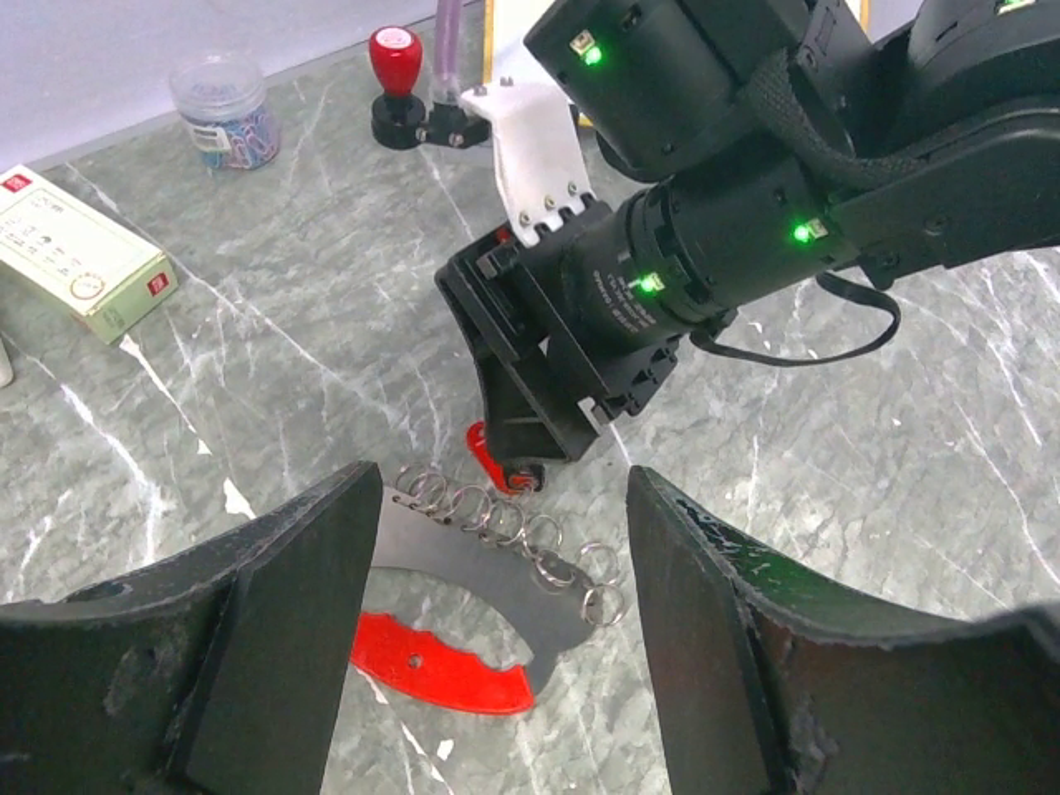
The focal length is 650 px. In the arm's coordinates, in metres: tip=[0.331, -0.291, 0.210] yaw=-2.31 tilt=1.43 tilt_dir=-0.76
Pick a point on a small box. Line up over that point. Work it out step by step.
Small box: pixel (108, 277)
Where the gripper would land: (482, 651)
Offset right in the image ≈ -0.218 m
Offset up in the image ≈ 0.183 m
Image right, in the arm's axes = (cos(yaw), sin(yaw)) = (cos(-2.31), sin(-2.31)) = (-0.674, -0.739)
Image up, in the arm's axes = (-sin(yaw), cos(yaw)) = (0.739, -0.674)
Move = offset right × image right + offset up × image up = -0.218 × (-0.674, -0.739) + 0.183 × (0.739, -0.674) = (0.282, 0.038) m
New position = tip + move = (0.331, -0.291) + (0.282, 0.038) = (0.613, -0.253) m
Length of the move = √(0.282² + 0.038²) = 0.285 m
Lined up already (within 0.02 m)? 0.285 ≥ 0.02, so no
